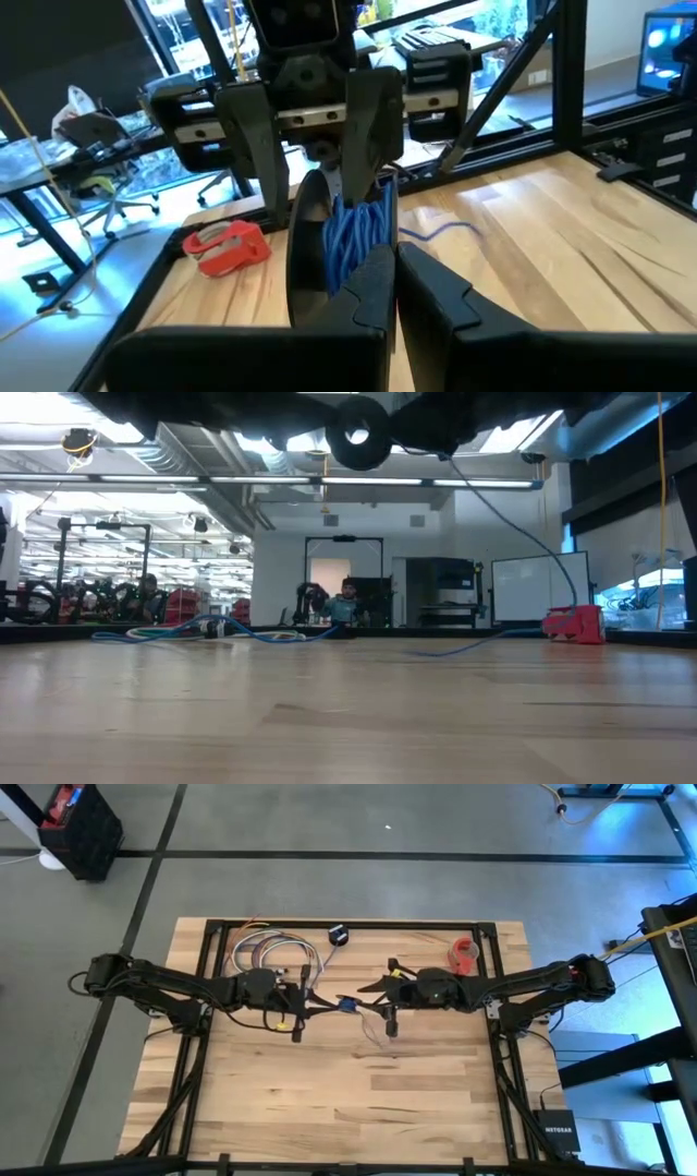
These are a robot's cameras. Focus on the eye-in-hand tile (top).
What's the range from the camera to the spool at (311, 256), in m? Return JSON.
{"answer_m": 0.14}

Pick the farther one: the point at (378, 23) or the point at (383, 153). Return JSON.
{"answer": "point at (378, 23)"}

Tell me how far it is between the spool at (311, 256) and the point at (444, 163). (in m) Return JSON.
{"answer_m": 0.51}

